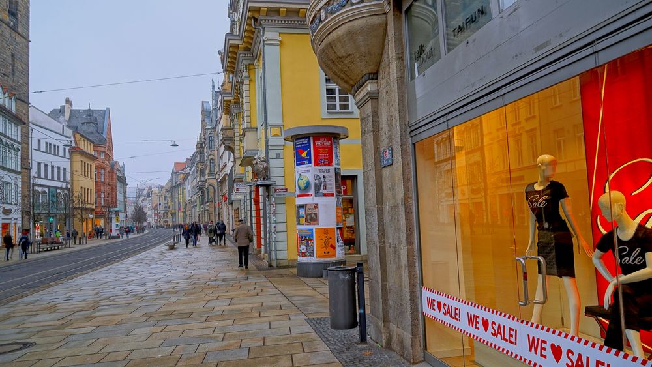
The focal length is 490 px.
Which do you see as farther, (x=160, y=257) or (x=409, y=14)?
(x=160, y=257)

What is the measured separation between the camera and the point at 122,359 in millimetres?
6324

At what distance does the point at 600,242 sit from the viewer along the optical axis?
11.0 feet

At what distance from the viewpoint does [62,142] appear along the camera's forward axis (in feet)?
214

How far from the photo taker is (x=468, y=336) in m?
4.86

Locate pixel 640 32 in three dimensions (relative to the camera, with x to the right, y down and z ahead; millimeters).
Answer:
(1733, -833, 2727)

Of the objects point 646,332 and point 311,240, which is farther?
point 311,240

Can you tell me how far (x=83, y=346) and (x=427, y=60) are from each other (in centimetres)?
616

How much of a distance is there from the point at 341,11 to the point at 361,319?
4035 millimetres

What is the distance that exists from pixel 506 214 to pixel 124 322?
7.10 metres

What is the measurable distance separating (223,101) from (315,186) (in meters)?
21.5

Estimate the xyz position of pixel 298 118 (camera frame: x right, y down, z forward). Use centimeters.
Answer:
(-101, -237, 1800)

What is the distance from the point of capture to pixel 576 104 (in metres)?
3.48

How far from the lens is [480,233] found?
484 cm

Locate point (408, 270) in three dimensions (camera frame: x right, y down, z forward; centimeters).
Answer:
(95, 100, 569)

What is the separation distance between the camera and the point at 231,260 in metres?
21.3

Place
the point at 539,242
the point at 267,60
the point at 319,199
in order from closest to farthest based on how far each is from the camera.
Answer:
the point at 539,242 → the point at 319,199 → the point at 267,60

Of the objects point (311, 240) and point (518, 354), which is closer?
point (518, 354)

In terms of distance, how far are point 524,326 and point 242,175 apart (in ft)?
83.2

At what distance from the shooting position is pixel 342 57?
659 centimetres

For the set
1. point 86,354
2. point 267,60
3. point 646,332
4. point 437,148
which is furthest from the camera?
point 267,60

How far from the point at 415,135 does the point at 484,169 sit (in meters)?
1.18

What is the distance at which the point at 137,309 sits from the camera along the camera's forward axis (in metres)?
9.96
